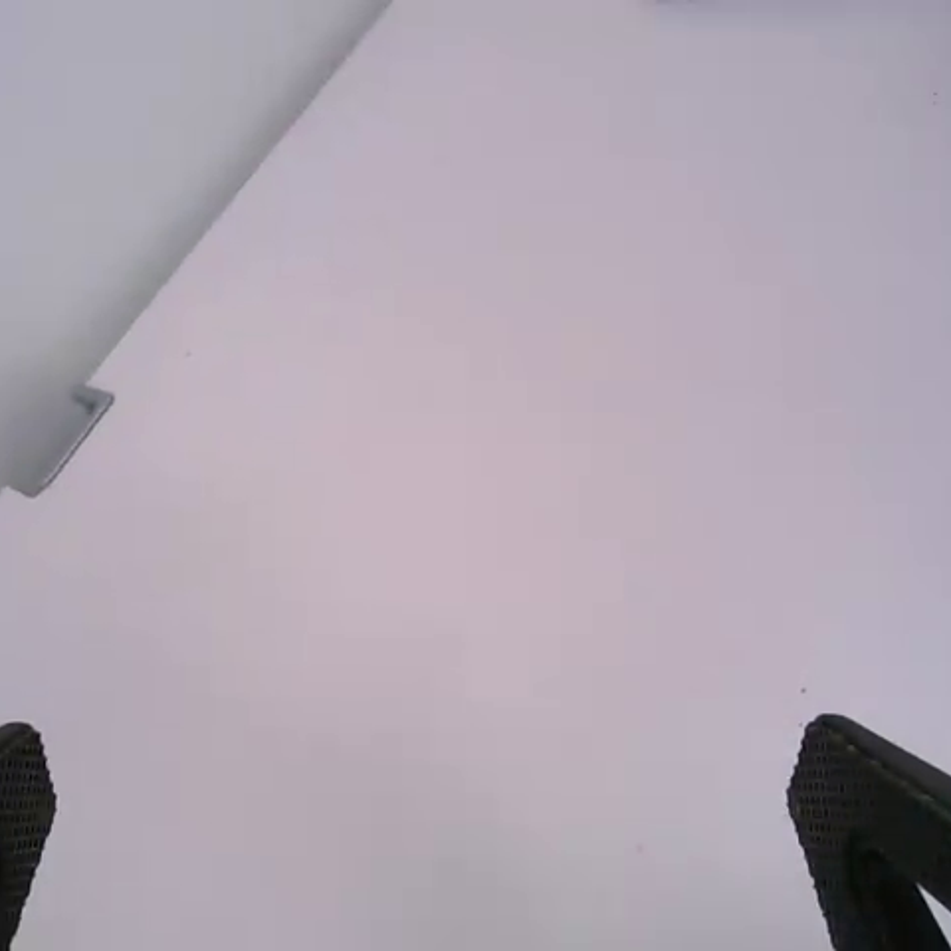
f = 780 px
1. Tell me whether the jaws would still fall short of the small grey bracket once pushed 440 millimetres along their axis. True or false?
false
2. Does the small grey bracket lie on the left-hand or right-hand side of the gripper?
left
